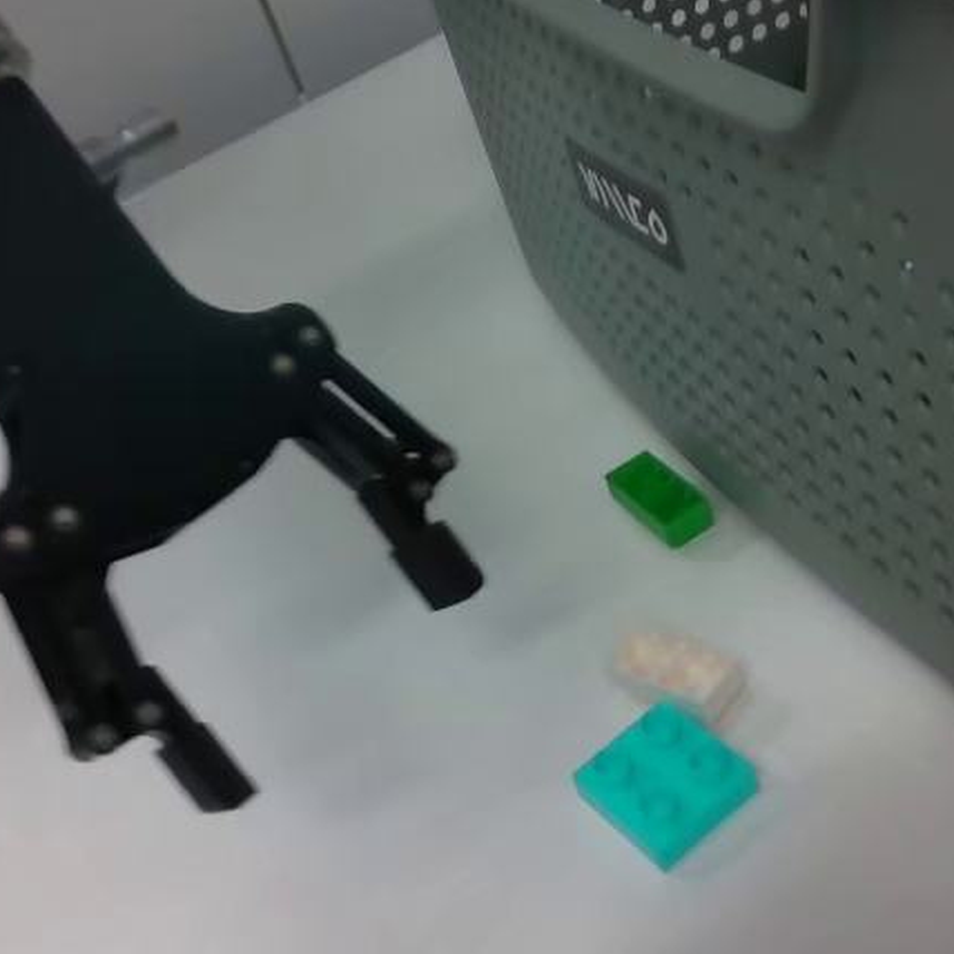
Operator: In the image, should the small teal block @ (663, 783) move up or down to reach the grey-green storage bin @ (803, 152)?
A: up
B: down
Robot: A
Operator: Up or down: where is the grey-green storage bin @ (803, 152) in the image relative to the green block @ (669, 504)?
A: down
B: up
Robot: B
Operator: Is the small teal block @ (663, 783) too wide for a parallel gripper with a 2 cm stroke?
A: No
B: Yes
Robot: B
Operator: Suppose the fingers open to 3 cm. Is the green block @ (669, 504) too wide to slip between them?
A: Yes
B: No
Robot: B
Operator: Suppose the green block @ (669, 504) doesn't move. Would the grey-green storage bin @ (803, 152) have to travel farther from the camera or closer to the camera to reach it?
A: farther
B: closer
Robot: A
